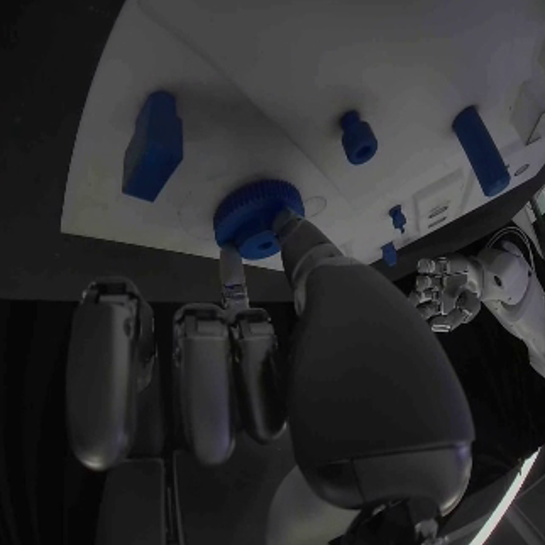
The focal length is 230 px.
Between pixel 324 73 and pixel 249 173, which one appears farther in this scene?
pixel 249 173

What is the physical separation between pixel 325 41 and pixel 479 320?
1338mm

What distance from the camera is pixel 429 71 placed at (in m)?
0.07

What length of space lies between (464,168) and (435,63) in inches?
5.98

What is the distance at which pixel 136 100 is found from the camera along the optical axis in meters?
0.07

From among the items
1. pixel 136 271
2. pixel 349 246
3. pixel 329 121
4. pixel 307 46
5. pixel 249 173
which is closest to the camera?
pixel 307 46

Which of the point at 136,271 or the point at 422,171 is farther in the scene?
the point at 136,271

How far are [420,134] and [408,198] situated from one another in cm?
11.4

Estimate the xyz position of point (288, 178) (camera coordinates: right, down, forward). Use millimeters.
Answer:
(10, -47, 137)

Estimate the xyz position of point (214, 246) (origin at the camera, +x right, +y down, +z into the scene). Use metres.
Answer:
(-0.047, -0.017, 0.182)

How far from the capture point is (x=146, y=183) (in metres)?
0.07

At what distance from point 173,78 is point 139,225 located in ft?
0.28

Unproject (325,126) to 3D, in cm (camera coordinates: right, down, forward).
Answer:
(2.2, -5.0, 8.7)

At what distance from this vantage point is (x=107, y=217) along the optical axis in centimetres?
11.2

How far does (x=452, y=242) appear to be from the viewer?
0.45 metres

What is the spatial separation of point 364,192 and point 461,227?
0.37 metres

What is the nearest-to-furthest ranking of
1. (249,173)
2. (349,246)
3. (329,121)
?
1. (329,121)
2. (249,173)
3. (349,246)

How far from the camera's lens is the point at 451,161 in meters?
0.15

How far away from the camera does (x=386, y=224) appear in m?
0.24

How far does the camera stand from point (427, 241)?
1.202 ft

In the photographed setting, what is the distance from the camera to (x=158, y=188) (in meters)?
0.07

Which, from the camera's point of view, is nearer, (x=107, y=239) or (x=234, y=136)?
(x=234, y=136)

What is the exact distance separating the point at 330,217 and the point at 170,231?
130 mm
